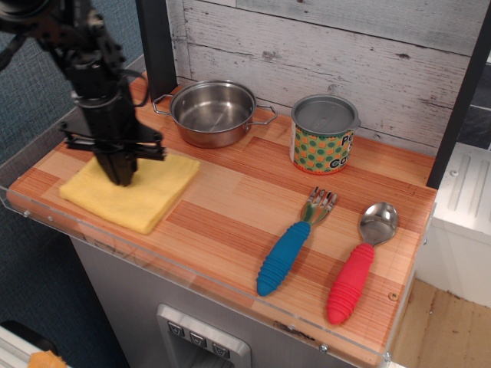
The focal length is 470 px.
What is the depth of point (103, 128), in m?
0.424
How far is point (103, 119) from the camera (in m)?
0.416
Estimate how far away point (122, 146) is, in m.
0.445
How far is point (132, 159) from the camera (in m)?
0.455
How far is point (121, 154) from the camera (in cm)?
44.2
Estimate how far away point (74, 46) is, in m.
0.353
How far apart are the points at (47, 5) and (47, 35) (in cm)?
5.4
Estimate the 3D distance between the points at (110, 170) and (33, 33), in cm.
17.1
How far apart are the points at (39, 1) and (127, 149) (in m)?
0.184
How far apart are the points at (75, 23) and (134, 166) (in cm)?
18.8
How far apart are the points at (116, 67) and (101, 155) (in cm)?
9.4
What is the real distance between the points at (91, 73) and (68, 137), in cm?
10.3
